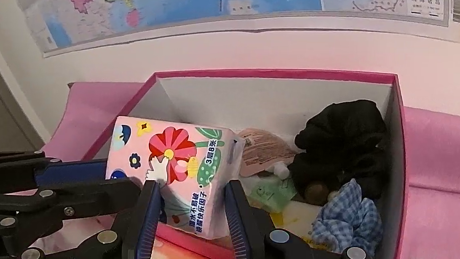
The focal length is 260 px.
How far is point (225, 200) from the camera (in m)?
0.114
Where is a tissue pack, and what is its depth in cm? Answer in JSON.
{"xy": [192, 160], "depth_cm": 12.0}
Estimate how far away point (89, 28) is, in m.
0.456
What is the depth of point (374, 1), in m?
0.175
